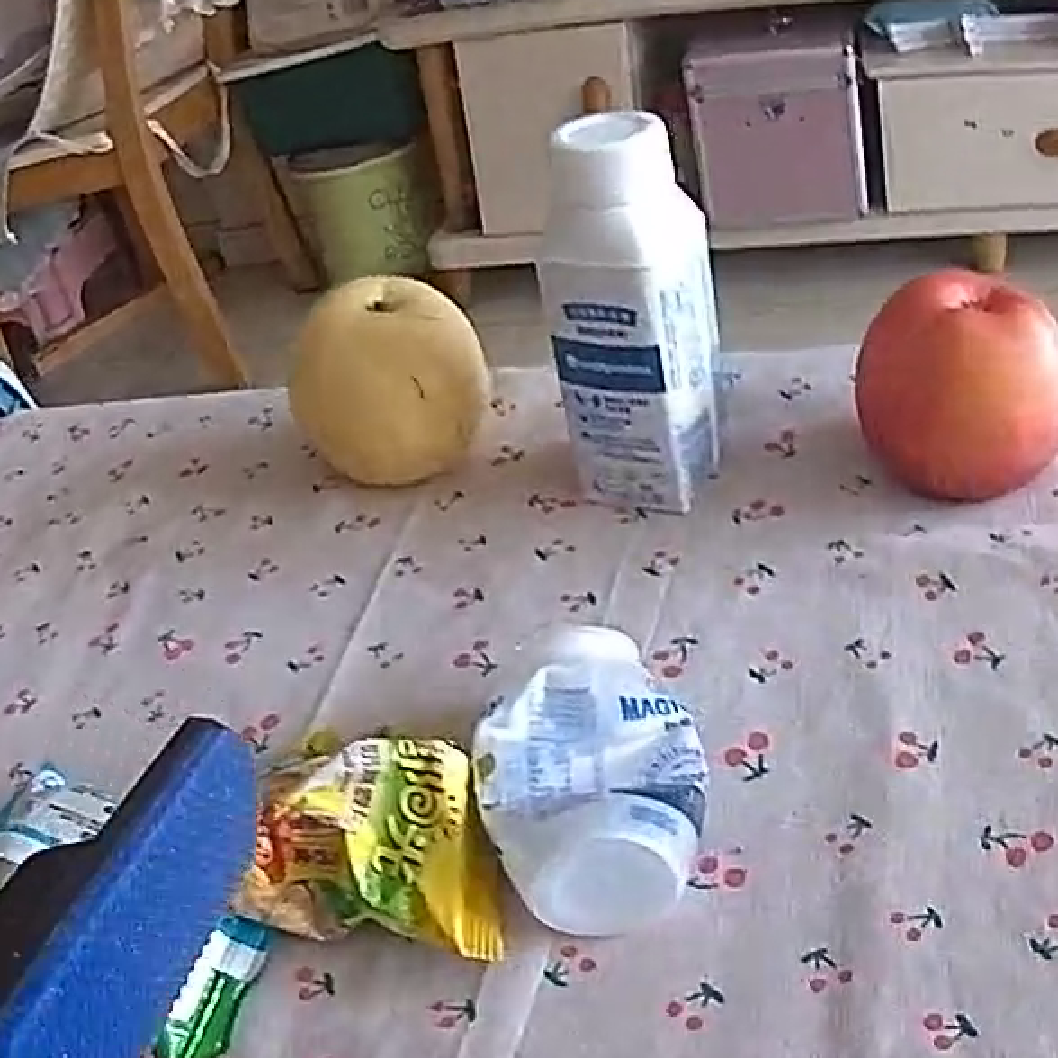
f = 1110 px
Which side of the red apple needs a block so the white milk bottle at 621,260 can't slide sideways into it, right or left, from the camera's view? left
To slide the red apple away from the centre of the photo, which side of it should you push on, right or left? left
